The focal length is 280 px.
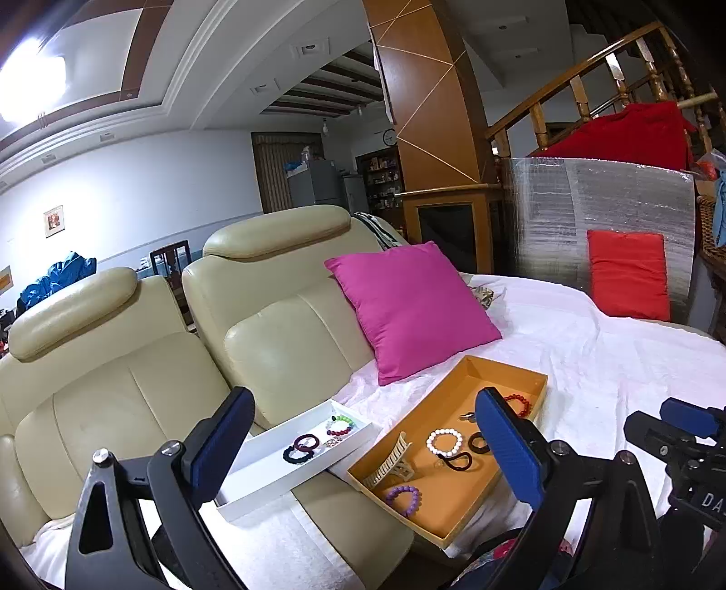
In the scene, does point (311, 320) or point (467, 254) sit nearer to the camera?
point (311, 320)

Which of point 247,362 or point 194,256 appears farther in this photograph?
point 194,256

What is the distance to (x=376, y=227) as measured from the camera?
1.137 m

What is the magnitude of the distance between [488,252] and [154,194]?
4.042 m

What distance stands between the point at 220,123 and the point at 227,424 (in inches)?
184.80

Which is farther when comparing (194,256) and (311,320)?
(194,256)

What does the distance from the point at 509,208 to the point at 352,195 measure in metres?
4.232

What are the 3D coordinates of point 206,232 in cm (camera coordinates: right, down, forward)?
(-229.0, -116.1, 350.6)

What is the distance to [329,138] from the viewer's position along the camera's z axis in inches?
195.59

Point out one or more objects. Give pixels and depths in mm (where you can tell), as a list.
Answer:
- dark hair tie [301, 446]
- orange tray [481, 371]: 575 mm
- red cushion [629, 276]
- multicoloured bracelet [340, 427]
- purple bead bracelet [404, 494]
- white tray [272, 476]

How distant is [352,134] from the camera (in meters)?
5.132

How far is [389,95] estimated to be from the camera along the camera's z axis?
1.052 m

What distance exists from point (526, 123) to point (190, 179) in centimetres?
506.5

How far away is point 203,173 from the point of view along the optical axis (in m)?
3.293

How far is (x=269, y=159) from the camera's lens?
159.90 inches

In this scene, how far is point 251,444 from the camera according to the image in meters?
0.479

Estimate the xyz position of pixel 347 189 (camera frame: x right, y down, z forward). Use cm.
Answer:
(-28.6, -225.2, 478.8)

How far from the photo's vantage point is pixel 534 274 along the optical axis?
3.861ft
